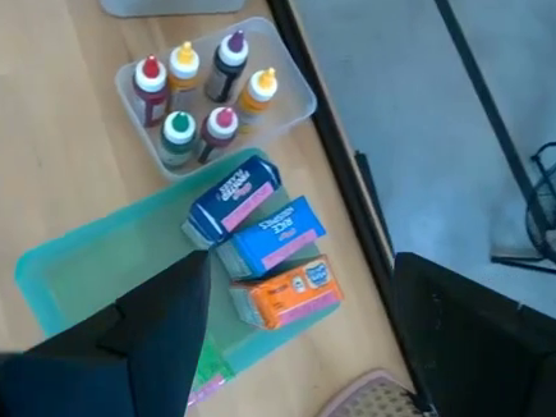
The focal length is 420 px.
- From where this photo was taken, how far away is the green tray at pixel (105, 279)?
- about 420 mm
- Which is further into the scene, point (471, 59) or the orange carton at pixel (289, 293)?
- point (471, 59)
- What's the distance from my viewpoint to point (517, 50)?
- about 1853 mm
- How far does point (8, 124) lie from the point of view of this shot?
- about 418 mm
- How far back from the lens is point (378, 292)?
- about 507 mm
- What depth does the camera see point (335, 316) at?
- about 485 mm
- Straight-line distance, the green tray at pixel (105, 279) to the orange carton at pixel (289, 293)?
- about 200 mm
